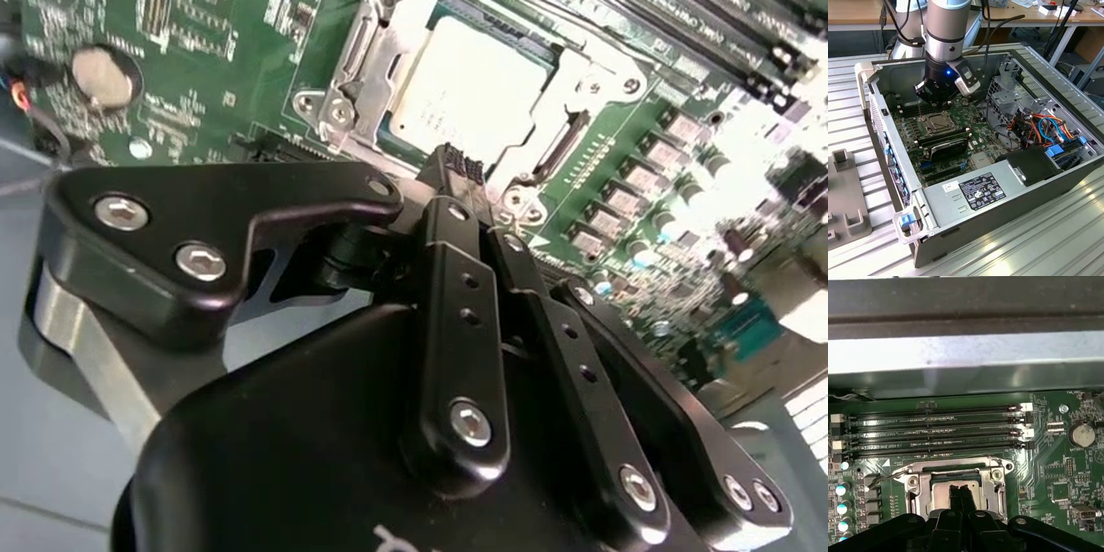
> how far away is the case wall @ [949, 361] from the camera in this shot
Use millimeters.
50 mm.
> Next, the distance between the cpu @ [939, 493] and the case wall @ [949, 361]. Use millimeters.
158 mm.
> Given the surface at [1054, 411] and the surface at [830, 469], return the one closer to the camera.
The surface at [830, 469].
> how far away is the surface at [1072, 542] from the surface at [932, 444]
Use millimeters.
128 mm.
> How far from the camera would you say the surface at [932, 444] is (millimeters)?
197 mm.
> Estimate how far the surface at [1086, 385] lies from the surface at [871, 488] in the physical scene. Use millimeters.
193 mm.
